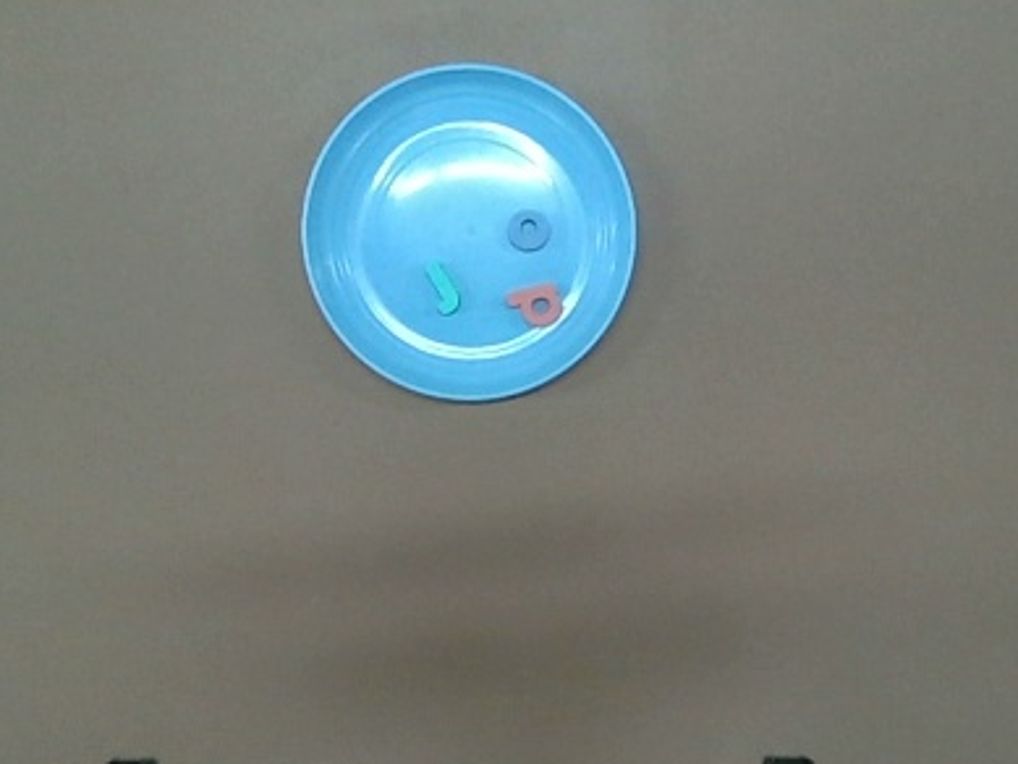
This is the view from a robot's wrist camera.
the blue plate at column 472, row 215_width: 198 mm
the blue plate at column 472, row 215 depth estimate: 618 mm
